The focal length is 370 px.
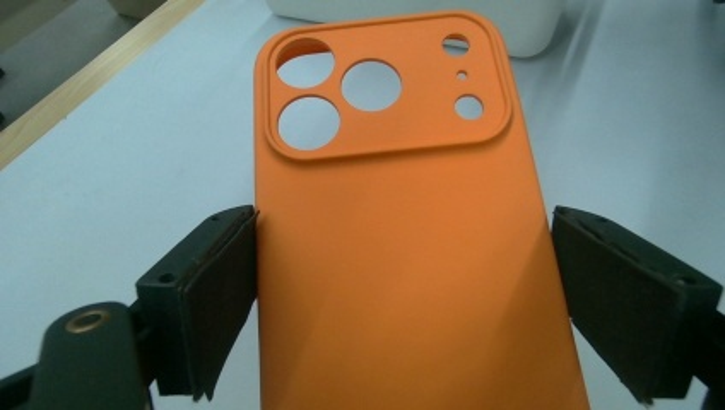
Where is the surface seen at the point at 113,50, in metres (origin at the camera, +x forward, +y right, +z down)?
(0.422, -0.286, -0.178)

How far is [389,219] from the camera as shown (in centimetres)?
8.7

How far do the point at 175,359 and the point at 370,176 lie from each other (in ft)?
0.177

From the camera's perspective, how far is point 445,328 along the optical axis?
8.0cm

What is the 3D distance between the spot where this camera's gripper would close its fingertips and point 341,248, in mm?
32

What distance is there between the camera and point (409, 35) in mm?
98

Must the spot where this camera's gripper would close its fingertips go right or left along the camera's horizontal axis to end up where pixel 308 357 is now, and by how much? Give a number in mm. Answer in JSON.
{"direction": "left", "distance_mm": 21}

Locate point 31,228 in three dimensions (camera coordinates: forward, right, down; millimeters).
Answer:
(272, -245, 17)

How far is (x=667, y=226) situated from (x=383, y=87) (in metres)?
0.203

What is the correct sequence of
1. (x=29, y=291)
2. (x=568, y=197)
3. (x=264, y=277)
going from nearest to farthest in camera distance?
(x=264, y=277), (x=568, y=197), (x=29, y=291)

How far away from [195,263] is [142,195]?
0.806ft

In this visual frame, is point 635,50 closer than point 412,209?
No

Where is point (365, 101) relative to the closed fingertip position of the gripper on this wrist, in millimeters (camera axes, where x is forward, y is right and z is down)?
(173, -8, -87)

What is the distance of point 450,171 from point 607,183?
0.177 meters

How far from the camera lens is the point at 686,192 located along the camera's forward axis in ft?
0.675

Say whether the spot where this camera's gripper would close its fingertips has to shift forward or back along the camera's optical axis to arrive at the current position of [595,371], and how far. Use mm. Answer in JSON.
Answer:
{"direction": "forward", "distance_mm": 55}

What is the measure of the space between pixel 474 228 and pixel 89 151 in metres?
0.341

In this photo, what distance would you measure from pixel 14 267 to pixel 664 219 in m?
0.410

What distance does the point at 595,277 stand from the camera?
0.072 meters

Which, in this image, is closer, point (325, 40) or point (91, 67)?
point (325, 40)

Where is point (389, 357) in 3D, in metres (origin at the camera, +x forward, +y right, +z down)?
(0.079, 0.006, 0.033)

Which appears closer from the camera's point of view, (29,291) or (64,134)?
(29,291)

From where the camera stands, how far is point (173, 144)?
0.296m

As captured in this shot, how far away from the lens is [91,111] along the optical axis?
336mm

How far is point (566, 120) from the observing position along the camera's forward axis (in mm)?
246

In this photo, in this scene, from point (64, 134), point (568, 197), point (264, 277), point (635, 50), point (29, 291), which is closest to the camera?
point (264, 277)

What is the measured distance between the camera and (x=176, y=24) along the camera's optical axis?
1.328ft
